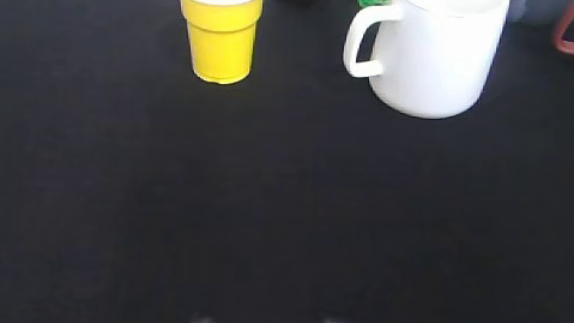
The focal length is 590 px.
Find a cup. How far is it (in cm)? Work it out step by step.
Position in the image: (427, 69)
Endpoints: (357, 14), (492, 57)
Size in pixels = sqrt((492 - 357)^2 + (57 - 14)^2) = 142 px
Real size: about 10.6 cm
Distance = focal length * real size / size in pixels = 590 * 10.6 / 142 = 44.0 cm
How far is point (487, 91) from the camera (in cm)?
47.7
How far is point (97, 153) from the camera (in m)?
0.408
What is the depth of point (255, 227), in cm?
36.9
